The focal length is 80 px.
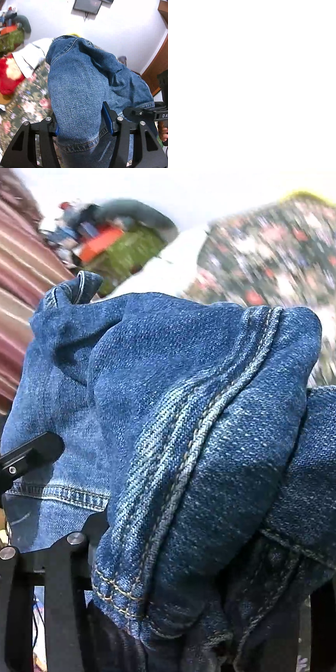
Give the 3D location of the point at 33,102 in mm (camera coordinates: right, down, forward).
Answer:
(-206, 77, 271)

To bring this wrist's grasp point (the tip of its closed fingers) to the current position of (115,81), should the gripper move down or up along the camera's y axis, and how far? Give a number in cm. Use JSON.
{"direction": "up", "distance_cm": 3.9}

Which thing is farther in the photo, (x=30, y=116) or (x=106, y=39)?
(x=106, y=39)

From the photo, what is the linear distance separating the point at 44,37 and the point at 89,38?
0.870 metres

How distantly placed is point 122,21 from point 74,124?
1686mm

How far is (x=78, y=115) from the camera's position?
0.273ft

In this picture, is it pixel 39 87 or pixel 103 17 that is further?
pixel 103 17

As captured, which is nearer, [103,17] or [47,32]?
[103,17]

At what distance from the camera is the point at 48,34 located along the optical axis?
1.142 m

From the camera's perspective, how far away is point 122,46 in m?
1.427

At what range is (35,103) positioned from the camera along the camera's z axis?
0.274 metres

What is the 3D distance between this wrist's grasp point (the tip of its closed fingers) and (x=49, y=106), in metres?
0.237

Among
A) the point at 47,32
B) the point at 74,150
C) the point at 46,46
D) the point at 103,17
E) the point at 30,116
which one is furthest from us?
the point at 47,32

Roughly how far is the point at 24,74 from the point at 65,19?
1202 millimetres

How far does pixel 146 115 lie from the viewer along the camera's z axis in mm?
102

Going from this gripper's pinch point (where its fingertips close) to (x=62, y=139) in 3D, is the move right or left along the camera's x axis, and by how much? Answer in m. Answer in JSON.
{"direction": "left", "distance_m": 0.026}

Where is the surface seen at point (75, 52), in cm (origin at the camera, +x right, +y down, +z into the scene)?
(-1.7, -6.0, 13.9)

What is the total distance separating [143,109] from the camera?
116 millimetres

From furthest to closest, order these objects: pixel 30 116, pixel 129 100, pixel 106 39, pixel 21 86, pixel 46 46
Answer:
pixel 106 39 > pixel 46 46 > pixel 21 86 > pixel 30 116 > pixel 129 100

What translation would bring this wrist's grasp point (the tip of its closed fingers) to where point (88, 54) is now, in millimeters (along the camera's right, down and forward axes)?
(9, -88, 12)

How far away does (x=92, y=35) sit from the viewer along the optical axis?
4.115 feet

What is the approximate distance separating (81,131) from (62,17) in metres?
1.494

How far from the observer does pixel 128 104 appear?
0.492ft

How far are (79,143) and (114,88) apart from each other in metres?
0.115

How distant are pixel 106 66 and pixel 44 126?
0.442 feet

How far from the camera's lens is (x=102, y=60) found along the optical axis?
13.9cm

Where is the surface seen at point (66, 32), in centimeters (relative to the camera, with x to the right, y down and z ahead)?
(-31.6, -91.5, 118.1)
